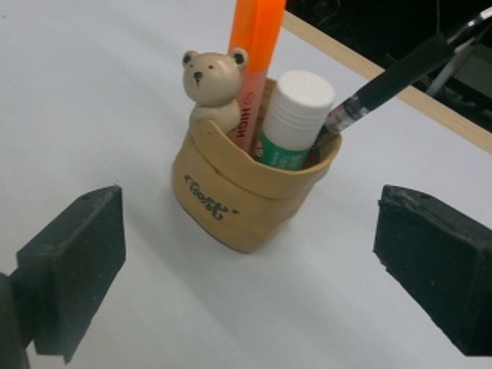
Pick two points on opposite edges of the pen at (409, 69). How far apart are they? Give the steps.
Actual size ≈ 1.1 cm
Endpoints: (401, 58), (416, 80)
Size in the image = √((416 - 401)² + (80 - 58)²) = 27 px
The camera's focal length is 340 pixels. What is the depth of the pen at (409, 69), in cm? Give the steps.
Depth = focal length × actual size / size in the image = 340 × 1.1 / 27 = 13.9 cm
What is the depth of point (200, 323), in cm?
17.3
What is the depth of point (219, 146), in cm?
15.8
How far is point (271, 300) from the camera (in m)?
0.189
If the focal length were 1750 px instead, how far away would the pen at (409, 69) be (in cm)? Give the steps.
Depth = focal length × actual size / size in the image = 1750 × 1.1 / 27 = 71.3 cm
